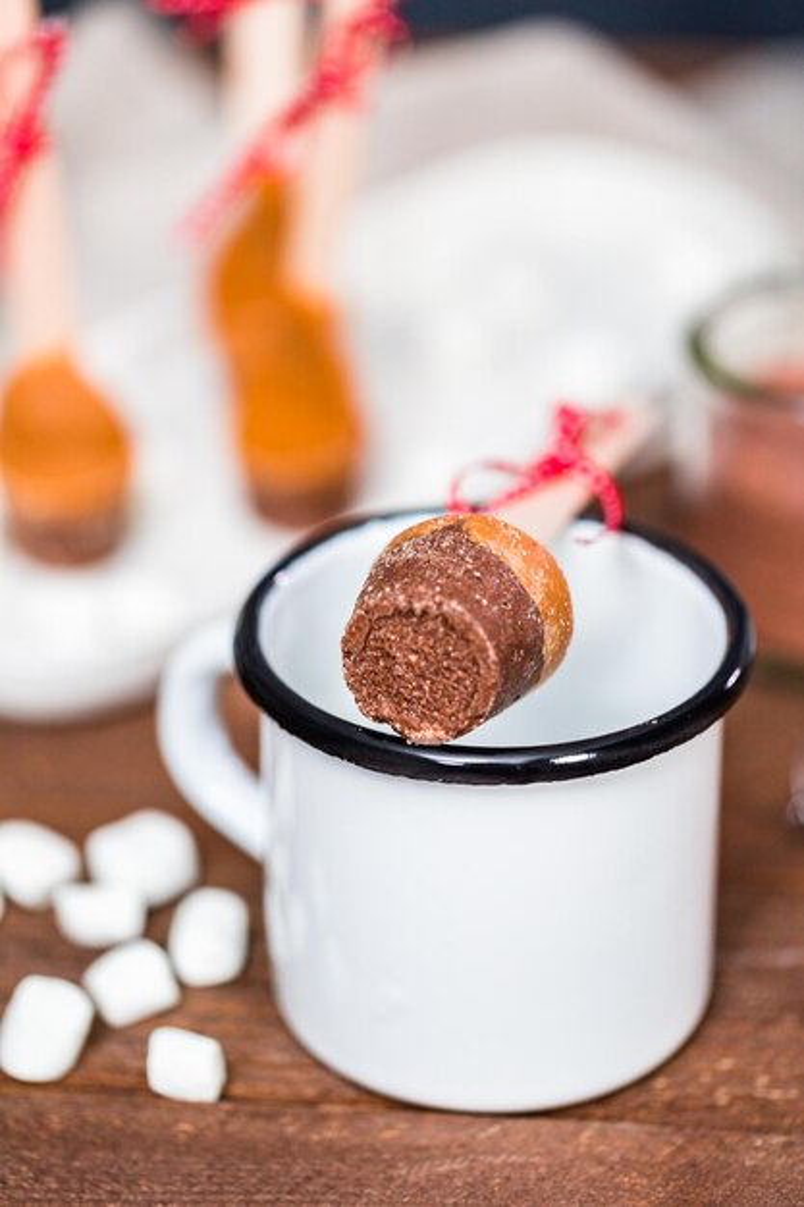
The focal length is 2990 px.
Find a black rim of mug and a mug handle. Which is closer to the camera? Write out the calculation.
Black rim of mug: pixel (494, 758), depth ≈ 45.8 cm
Mug handle: pixel (209, 741), depth ≈ 52.5 cm
Comparison: 45.8 < 52.5
Closer: black rim of mug
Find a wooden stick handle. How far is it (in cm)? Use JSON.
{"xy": [577, 492], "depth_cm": 51.9}
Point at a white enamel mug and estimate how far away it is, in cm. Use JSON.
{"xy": [482, 831], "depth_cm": 46.8}
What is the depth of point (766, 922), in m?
0.55
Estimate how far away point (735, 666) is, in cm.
48.3
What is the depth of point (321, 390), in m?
0.66
